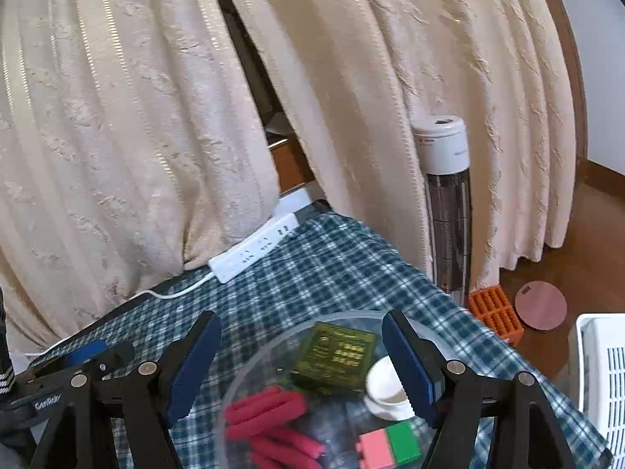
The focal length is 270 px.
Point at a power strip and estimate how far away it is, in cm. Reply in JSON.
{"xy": [254, 247], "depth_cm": 48.4}
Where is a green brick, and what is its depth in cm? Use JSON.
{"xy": [403, 442], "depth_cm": 14.2}
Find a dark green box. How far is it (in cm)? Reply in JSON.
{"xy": [334, 362], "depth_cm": 21.6}
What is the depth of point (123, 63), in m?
0.324
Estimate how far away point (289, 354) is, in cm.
27.1
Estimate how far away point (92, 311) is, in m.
0.537
